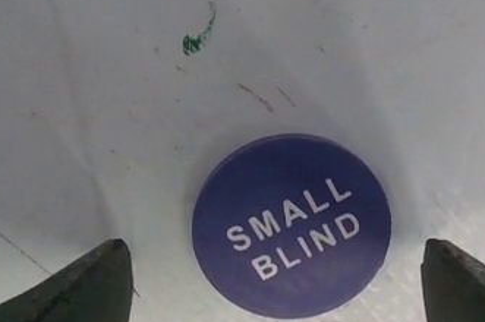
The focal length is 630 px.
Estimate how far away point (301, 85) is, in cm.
14.2
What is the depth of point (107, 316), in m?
0.129
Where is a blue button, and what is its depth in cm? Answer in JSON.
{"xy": [293, 210], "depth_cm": 15.1}
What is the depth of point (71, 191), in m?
0.148
